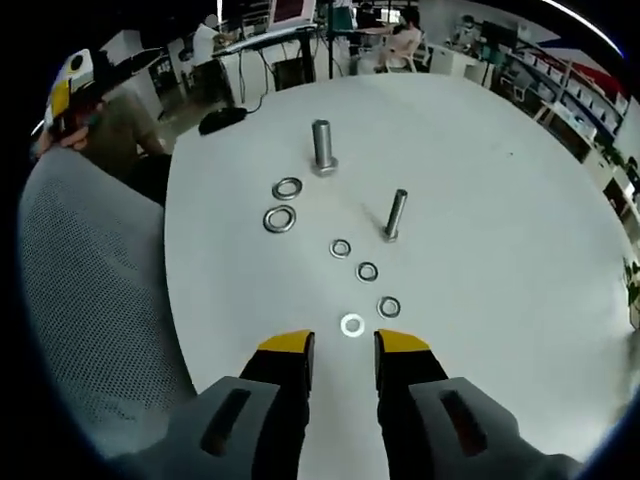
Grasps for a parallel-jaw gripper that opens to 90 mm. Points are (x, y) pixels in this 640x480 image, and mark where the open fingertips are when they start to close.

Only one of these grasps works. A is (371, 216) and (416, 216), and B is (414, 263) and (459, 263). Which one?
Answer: A

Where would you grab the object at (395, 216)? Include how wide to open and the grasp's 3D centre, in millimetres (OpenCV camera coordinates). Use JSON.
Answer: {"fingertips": [[378, 208], [411, 225]], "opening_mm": 32, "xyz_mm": [50, -17, 173]}

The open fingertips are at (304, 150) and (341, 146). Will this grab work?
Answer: Yes

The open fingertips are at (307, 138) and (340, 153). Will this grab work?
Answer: Yes

